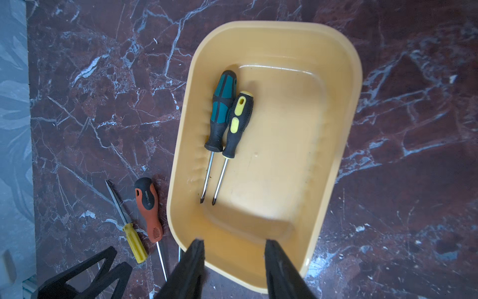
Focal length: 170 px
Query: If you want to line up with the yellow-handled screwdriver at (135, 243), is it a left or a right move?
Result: left
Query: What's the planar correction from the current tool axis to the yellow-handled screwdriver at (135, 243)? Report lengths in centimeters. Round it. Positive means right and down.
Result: (-18, 18)
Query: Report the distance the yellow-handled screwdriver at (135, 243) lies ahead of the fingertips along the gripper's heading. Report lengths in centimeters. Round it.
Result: 14
